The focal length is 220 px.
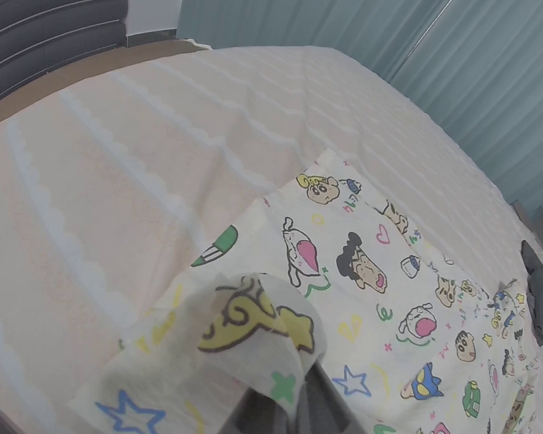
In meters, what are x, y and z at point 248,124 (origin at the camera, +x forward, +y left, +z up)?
(0.254, 0.028, 0.112)

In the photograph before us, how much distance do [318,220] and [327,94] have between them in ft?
1.185

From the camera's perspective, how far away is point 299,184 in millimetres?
214

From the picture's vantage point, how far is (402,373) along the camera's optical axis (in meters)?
0.124

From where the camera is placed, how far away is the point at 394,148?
39.2cm

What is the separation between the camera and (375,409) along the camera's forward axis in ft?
0.313

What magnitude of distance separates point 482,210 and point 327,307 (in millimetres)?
676

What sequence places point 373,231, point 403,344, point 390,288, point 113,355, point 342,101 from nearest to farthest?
point 113,355 < point 403,344 < point 390,288 < point 373,231 < point 342,101

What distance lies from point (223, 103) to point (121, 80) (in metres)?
0.153

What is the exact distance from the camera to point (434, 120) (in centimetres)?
105.4

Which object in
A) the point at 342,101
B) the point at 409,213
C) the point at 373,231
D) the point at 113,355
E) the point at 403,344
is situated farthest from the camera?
the point at 342,101

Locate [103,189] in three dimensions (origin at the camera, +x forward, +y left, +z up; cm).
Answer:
(14.7, 13.2, 2.4)

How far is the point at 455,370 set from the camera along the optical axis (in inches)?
5.74

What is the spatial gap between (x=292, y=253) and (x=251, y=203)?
57 mm

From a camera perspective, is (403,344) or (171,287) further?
(403,344)

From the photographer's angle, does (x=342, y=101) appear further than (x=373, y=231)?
Yes

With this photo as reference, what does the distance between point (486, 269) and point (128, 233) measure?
542mm

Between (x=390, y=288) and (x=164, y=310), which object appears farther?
(x=390, y=288)

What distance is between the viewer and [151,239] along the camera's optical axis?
138 mm

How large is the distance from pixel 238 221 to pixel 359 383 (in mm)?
141

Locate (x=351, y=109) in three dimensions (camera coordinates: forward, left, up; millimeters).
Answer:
(424, -166, 235)

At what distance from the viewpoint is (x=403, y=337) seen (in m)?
0.152

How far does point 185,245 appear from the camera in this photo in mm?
143
